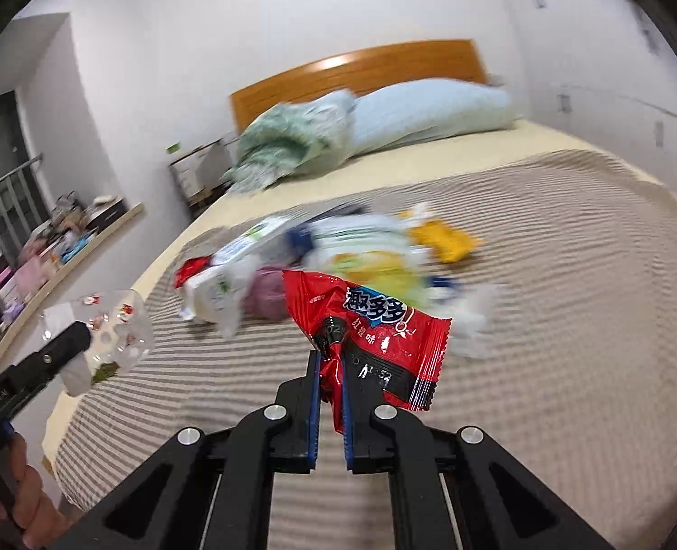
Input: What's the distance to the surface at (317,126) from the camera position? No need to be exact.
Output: about 92cm
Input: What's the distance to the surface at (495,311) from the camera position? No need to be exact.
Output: about 28cm
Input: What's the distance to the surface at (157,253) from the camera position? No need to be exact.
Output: about 147cm
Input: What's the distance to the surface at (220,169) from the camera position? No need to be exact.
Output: about 179cm
